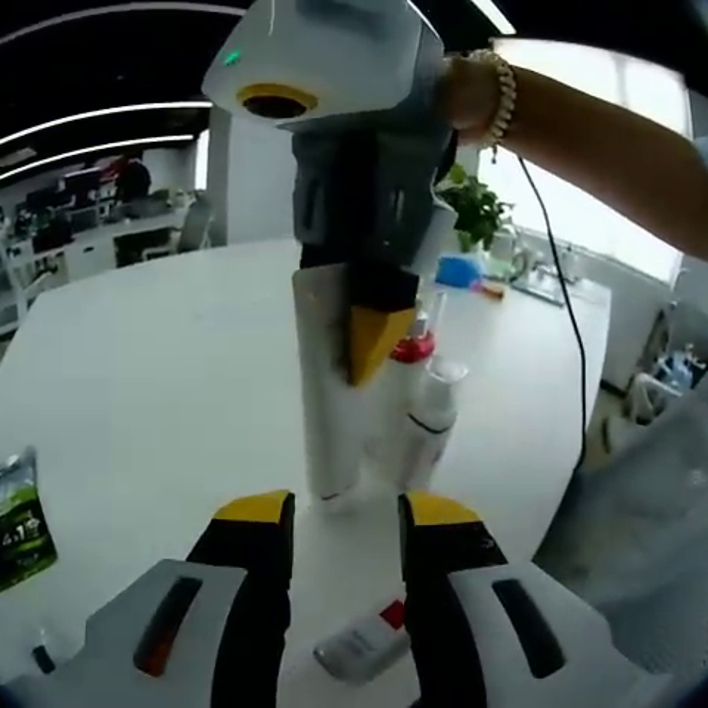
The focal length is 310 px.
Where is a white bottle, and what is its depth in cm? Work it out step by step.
Location: (428, 421)
Opposite edges: (405, 417), (450, 432)
Size in the image = √((450 - 405)² + (432 - 417)²) = 47 px
True size ≈ 3.3 cm
Distance = focal length · true size / size in the image = 310 · 3.3 / 47 = 21.8 cm
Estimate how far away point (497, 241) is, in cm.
68.4
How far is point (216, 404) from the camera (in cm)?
31.9
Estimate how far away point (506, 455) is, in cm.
28.6
